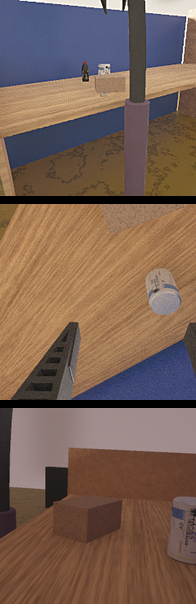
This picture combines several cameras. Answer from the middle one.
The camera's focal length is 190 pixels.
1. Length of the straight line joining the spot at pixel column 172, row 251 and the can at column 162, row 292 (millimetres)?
123 mm
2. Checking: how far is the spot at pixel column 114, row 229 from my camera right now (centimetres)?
37.7 cm
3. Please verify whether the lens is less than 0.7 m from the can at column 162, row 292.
yes
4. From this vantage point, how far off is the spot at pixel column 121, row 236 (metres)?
0.458 m
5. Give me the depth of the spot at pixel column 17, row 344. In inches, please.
30.5 in
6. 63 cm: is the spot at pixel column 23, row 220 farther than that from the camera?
no
